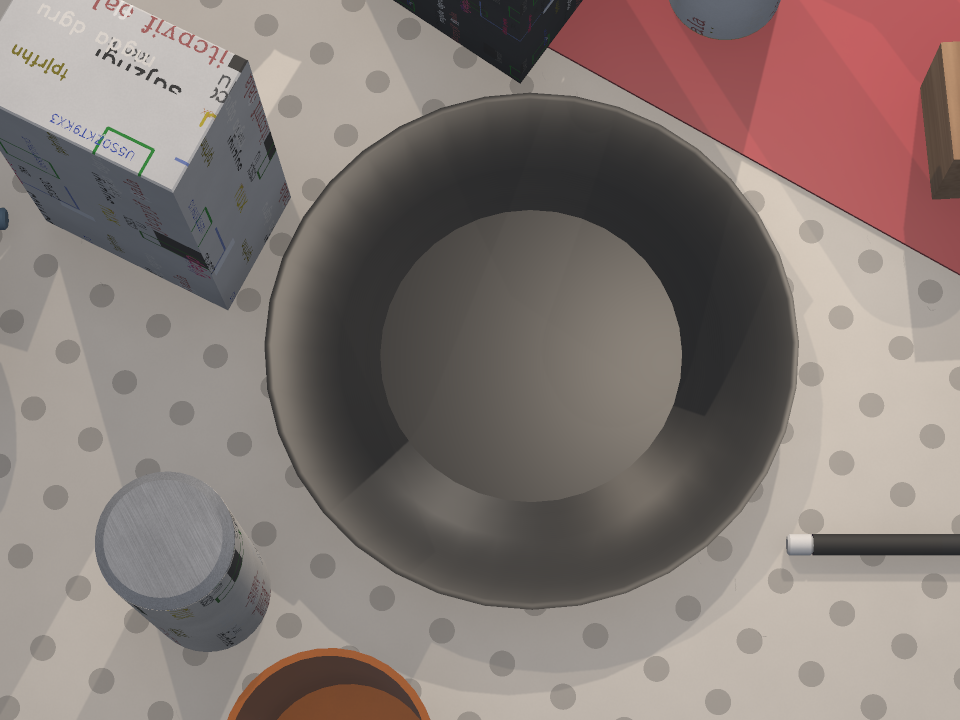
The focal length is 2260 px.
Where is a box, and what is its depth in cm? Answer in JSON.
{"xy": [140, 140], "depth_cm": 85.8}
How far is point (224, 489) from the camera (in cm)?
99.2
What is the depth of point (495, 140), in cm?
101.4
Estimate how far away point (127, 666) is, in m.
0.97
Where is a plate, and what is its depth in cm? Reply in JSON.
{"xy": [531, 351], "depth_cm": 100.1}
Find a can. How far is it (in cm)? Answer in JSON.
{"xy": [183, 561], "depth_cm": 84.9}
